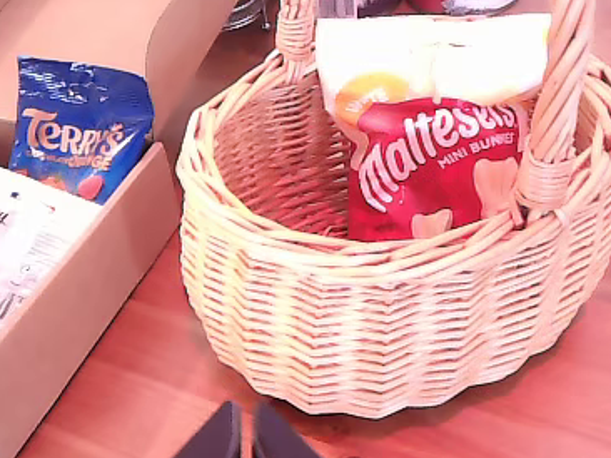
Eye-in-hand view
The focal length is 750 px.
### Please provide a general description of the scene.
A light-coloured woven basket with a handle stands on a reddish wooden surface and holds a red and white bag of Maltesers Mini Bunnies. To its left is an open cardboard box containing a blue Terry's packet and a white item with printing on it. Some partially visible objects appear in the background, and dark gripper tips are visible at the bottom edge.

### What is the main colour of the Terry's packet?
Dark blue.

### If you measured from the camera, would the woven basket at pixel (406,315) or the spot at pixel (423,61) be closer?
the woven basket

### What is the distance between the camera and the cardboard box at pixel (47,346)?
375 millimetres

